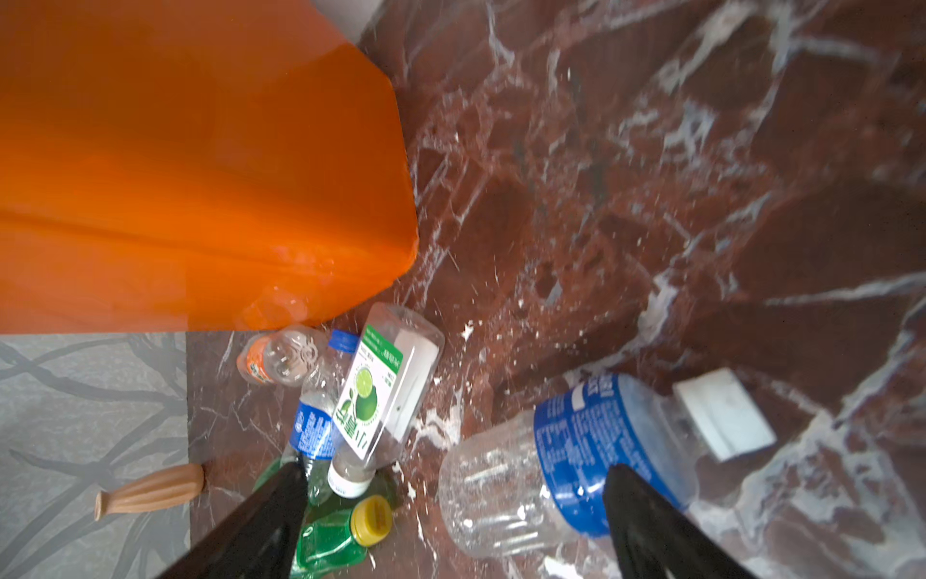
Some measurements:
Report the distance the big blue-labelled bottle located at <580, 441> lies ahead of the fingertips along the gripper's heading. Report lengths in cm. Approximately 4.1 centimetres.
Does the extended centerline of the gripper come within 3 centimetres of the big blue-labelled bottle located at <580, 441>? no
